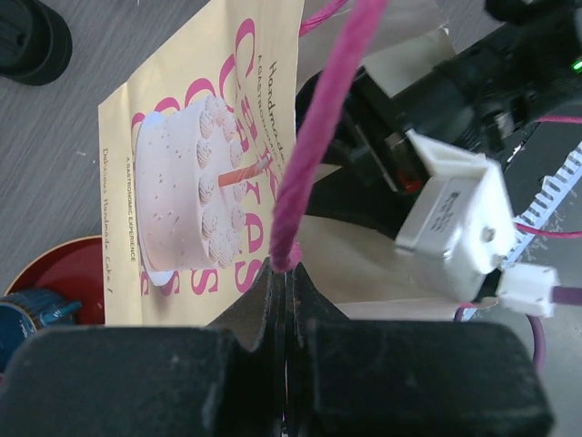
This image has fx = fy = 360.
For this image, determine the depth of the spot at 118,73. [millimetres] 393 millimetres
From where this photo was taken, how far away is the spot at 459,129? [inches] 7.5 inches
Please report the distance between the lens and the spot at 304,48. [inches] 13.0 inches
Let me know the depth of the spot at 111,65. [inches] 15.5 inches
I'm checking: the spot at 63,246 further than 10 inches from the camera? Yep
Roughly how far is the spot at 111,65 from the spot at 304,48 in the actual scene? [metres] 0.222 metres
